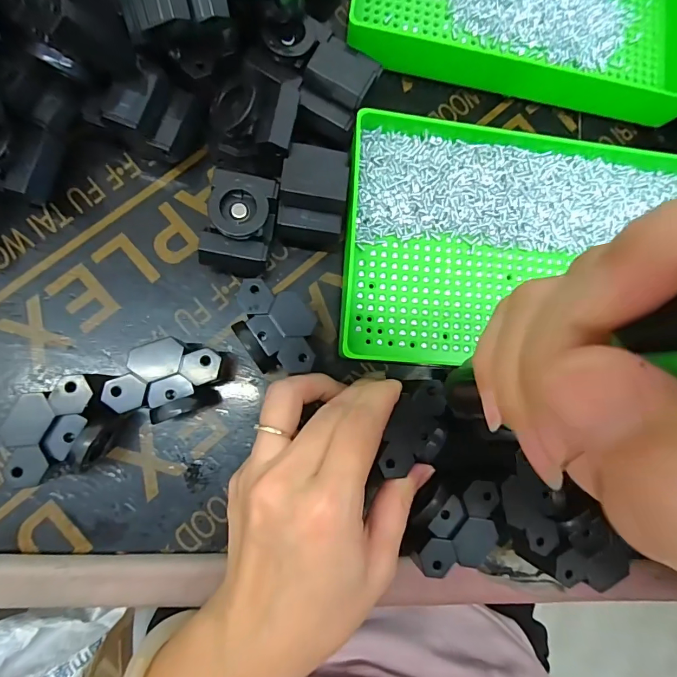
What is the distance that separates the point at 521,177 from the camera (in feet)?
0.885

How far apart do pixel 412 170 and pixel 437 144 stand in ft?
0.075

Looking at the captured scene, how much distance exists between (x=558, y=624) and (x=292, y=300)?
3.993 feet

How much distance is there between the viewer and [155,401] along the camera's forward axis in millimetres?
214

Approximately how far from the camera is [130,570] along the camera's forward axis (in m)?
0.237

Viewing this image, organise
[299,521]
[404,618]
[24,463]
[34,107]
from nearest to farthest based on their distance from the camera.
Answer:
[299,521] → [24,463] → [34,107] → [404,618]

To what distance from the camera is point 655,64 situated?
0.313 meters

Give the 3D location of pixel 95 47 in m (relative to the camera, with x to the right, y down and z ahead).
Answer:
(-0.122, -0.146, 0.212)

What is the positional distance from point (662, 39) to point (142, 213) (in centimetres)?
39.7

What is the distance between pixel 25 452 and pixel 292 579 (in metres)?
0.141

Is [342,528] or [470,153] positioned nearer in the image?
[342,528]

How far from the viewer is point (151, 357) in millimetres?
213

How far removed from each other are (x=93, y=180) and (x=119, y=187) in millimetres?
16

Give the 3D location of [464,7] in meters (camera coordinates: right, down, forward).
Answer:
(0.087, -0.230, 0.292)

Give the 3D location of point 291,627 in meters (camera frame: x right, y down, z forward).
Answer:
(-0.020, 0.122, 0.178)

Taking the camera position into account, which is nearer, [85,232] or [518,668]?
[85,232]

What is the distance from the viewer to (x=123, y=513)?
24.1 cm

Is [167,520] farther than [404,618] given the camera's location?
No

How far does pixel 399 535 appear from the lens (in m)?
0.211

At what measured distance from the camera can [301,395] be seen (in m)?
0.215

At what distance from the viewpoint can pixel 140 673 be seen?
0.201 metres

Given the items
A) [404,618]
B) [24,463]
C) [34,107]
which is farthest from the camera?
[404,618]

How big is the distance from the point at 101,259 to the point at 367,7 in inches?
9.59
